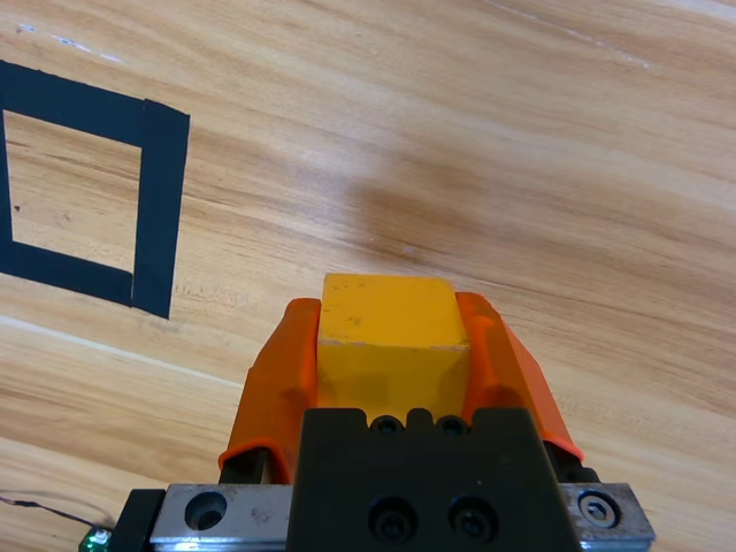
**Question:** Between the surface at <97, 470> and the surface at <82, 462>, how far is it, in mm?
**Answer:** Close to 10 mm.

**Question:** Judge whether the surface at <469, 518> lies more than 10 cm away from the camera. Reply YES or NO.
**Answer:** NO

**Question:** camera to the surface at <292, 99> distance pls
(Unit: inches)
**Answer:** Approximately 7.1 in.

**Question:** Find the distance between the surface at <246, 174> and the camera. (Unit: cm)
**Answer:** Close to 19.5 cm.

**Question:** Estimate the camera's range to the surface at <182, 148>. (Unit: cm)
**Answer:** Estimated at 19.3 cm.

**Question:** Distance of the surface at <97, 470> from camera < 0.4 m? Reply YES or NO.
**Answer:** YES

